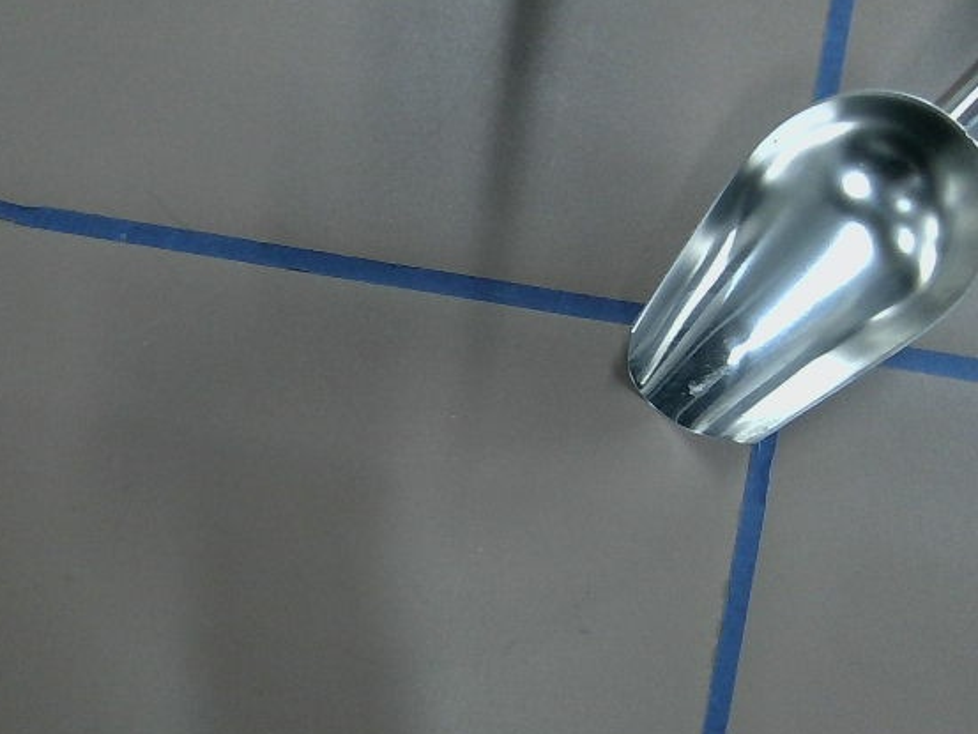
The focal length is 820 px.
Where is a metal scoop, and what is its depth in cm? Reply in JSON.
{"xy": [833, 248], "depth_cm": 32.4}
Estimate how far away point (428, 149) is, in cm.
35.3
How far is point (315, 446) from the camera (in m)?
0.356
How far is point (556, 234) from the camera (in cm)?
35.2
